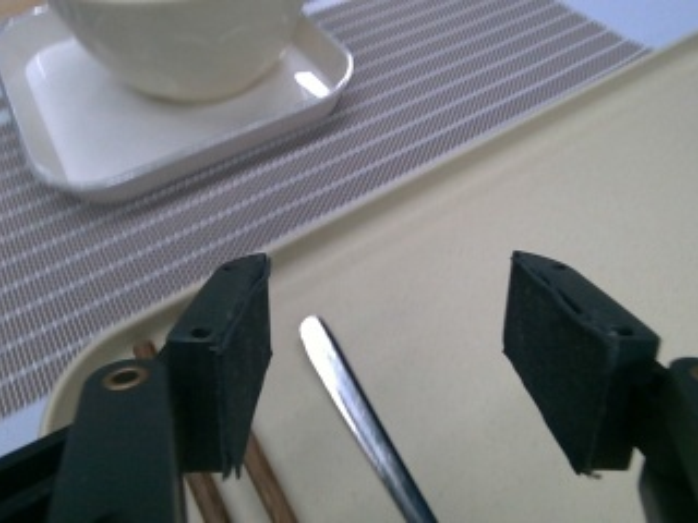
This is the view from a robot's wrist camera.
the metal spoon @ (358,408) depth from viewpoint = 15.2 centimeters
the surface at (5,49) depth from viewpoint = 24.2 centimeters
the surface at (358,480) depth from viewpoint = 14.0 centimeters
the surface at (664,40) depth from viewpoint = 27.4 centimeters
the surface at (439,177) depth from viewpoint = 19.8 centimeters
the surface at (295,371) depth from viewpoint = 15.8 centimeters
